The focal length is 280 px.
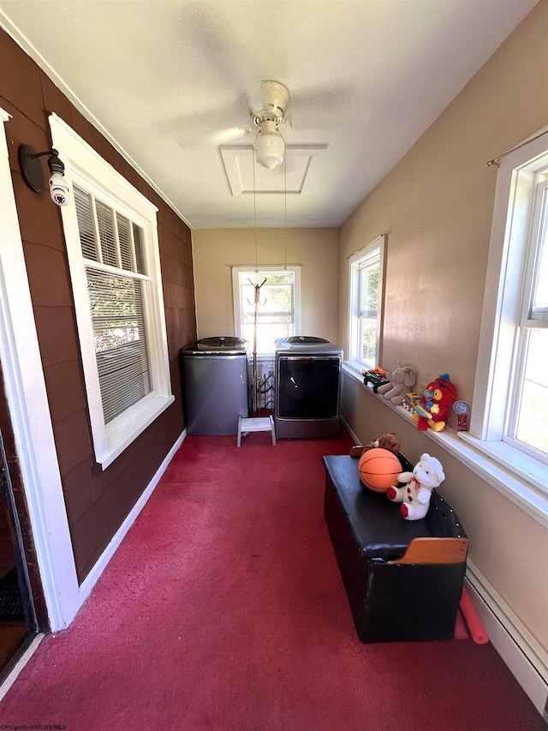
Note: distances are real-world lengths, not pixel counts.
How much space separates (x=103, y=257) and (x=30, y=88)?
0.75 meters

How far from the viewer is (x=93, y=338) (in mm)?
1501

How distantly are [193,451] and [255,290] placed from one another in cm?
195

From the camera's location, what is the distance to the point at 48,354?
1.16 meters

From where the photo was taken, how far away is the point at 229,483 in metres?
2.23

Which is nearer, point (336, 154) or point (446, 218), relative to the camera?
point (446, 218)

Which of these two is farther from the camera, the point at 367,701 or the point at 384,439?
the point at 384,439

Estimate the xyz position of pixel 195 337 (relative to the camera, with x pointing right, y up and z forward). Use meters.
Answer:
(-1.04, 0.37, 3.67)

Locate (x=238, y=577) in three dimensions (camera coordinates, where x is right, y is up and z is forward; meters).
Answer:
(-0.18, -1.09, 1.43)

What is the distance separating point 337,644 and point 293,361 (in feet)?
6.78

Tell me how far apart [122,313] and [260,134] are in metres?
1.42

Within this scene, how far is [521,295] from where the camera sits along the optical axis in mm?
1154

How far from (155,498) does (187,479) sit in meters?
0.29

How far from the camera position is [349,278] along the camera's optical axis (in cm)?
323

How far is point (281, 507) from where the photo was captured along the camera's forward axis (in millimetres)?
1936

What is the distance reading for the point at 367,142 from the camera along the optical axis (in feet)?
5.78

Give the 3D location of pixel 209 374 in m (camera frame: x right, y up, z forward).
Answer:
(-0.69, -0.10, 2.96)

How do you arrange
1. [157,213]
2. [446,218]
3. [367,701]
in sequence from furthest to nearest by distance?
[157,213]
[446,218]
[367,701]

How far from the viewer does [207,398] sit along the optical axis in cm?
301

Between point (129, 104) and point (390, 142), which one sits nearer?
point (129, 104)

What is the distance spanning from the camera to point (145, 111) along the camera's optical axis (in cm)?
146

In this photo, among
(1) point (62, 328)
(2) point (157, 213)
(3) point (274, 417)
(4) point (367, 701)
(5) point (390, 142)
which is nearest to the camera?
(4) point (367, 701)

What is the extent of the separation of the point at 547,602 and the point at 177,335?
298 centimetres
